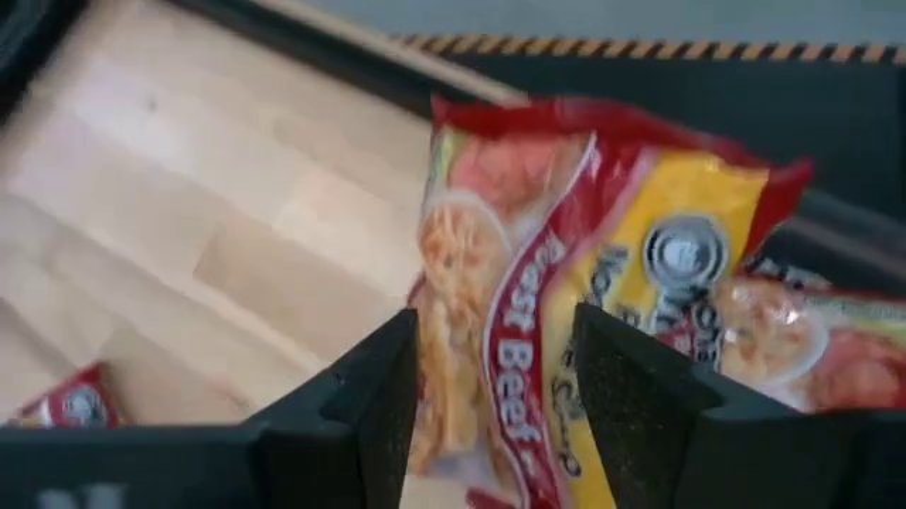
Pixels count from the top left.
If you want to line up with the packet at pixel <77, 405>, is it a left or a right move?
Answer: left
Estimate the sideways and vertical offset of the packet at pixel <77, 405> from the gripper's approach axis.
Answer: left 22.0 centimeters and down 11.1 centimeters
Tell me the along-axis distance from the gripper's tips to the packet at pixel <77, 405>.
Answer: roughly 11.1 centimeters
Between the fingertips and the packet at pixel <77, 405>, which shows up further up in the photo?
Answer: the fingertips
